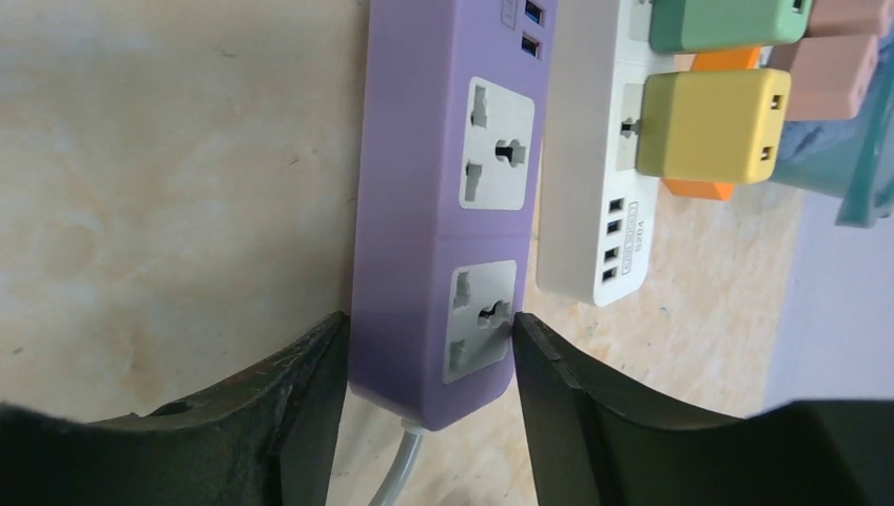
1. After rotating the frame by 180°, which direction from the purple power strip located at <445, 42>, left or right, would you look to find the yellow adapter?
a: left
b: right
a: left
2. If the picture loses rows of pixels from its bottom, does the yellow adapter outlast the green charger?
a: no
b: yes
a: no
3. If this photo were rotated 90 degrees clockwise, would the purple power strip located at <445, 42> end up below or above the yellow adapter?
a: above
b: below
a: above
